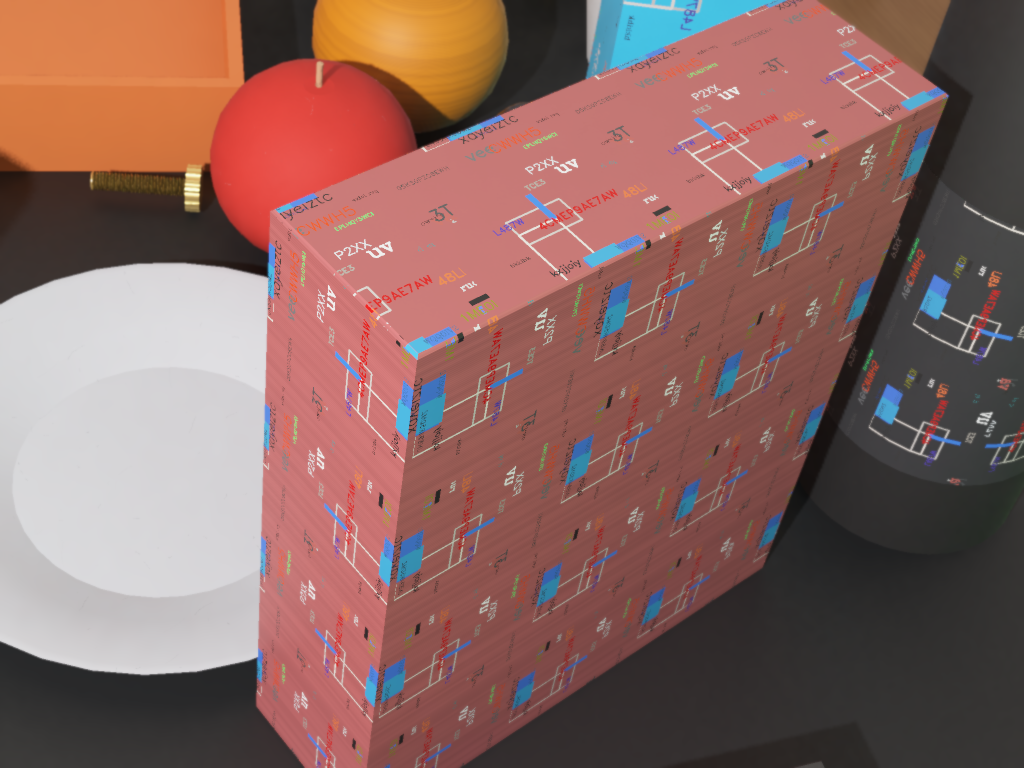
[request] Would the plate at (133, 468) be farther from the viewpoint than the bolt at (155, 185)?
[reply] no
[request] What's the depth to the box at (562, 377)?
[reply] 40.3 centimetres
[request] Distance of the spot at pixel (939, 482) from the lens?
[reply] 58.2 centimetres
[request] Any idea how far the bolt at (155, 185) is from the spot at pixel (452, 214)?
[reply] 32.2 centimetres
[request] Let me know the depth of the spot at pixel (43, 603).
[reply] 53.7 centimetres
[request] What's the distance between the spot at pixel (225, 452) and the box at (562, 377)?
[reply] 22.7 centimetres
